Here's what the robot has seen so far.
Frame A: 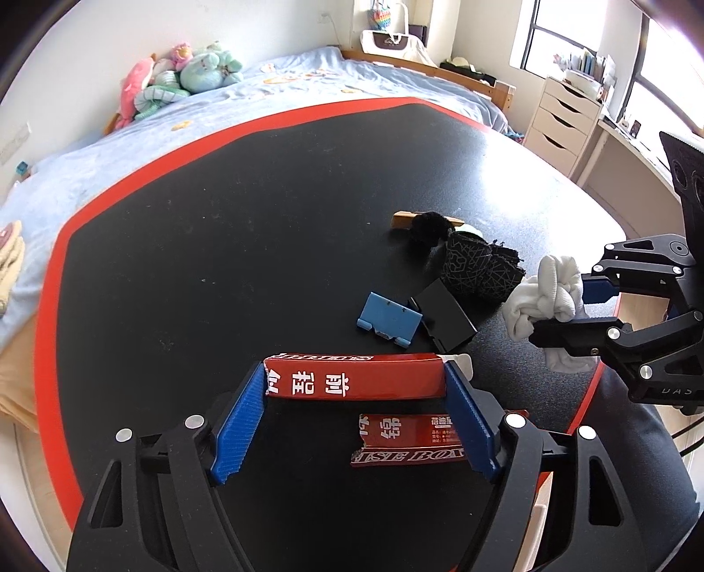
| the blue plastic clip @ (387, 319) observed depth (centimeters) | 15 |
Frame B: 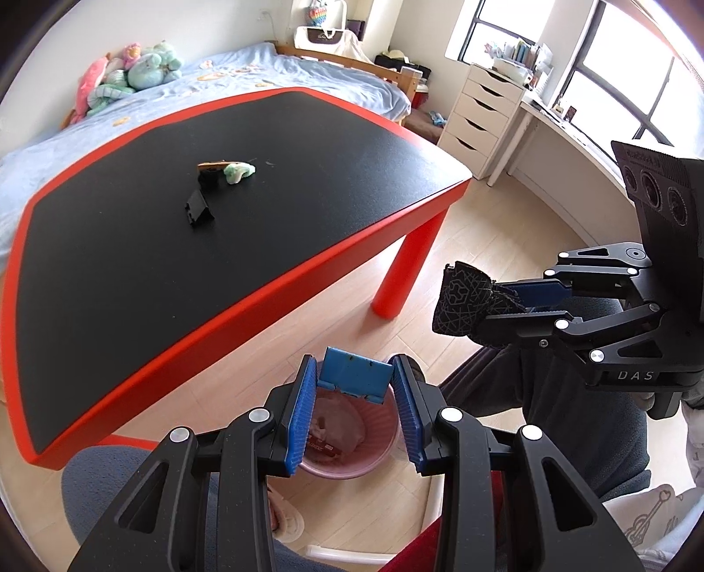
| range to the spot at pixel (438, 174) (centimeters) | 36 |
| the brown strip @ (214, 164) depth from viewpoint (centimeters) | 25 |
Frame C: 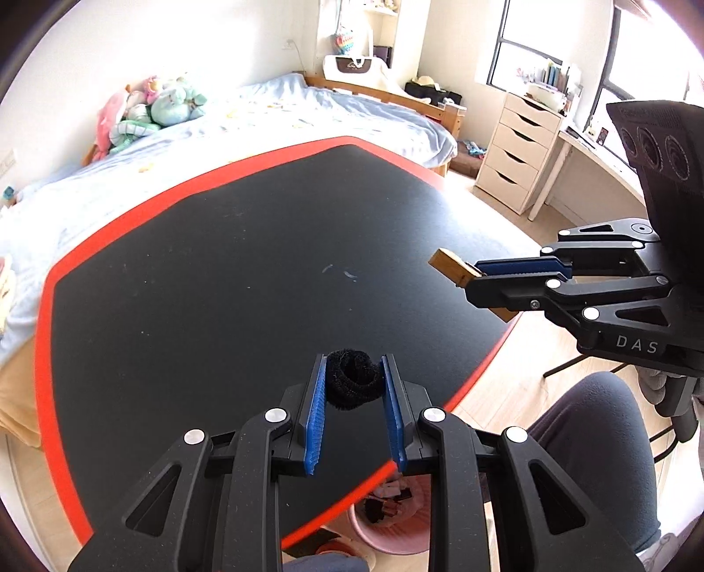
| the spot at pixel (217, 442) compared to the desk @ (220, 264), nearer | spot at pixel (217, 442) |
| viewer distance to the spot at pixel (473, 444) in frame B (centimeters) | 6 |
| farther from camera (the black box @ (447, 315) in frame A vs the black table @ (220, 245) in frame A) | black table |
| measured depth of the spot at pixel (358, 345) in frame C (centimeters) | 23 |
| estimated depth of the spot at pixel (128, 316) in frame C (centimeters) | 21 |
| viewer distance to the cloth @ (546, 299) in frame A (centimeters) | 11 |
